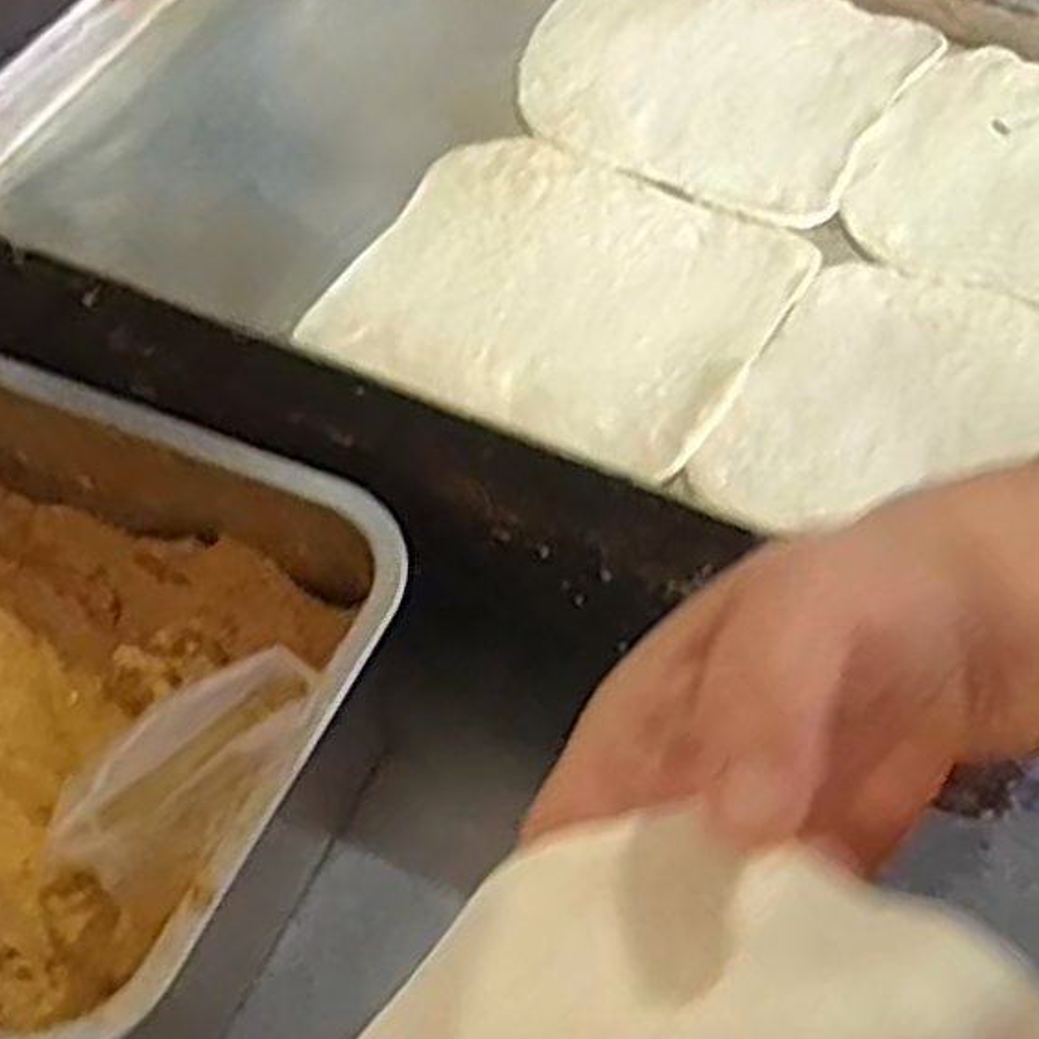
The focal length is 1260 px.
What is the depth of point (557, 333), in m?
0.580
